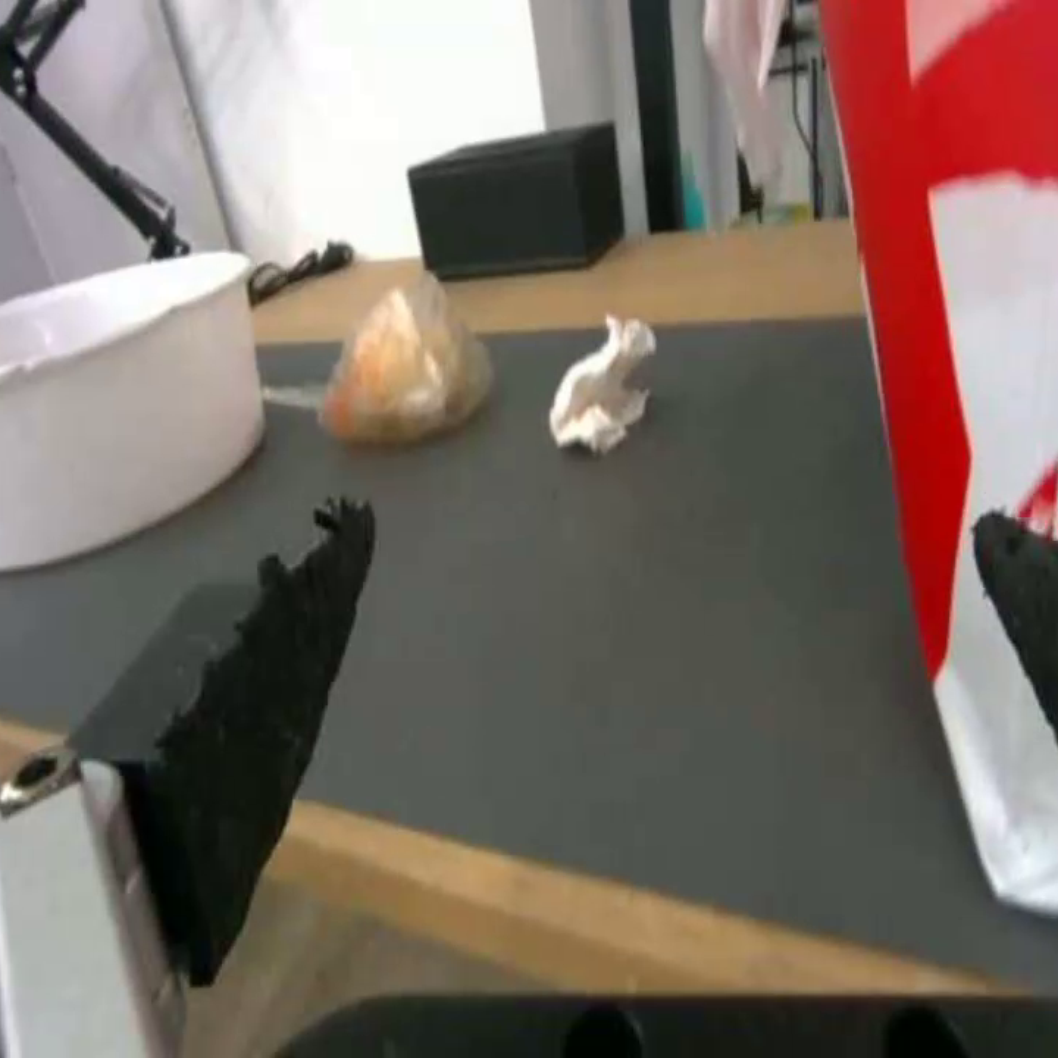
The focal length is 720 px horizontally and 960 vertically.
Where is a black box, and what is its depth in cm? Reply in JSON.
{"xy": [529, 203], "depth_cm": 74.2}
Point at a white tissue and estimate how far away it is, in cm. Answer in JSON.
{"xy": [597, 409], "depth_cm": 42.4}
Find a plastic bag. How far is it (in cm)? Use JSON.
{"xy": [412, 376], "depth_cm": 45.6}
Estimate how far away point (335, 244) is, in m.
1.00
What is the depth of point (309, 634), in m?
0.10
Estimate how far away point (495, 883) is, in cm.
23.1
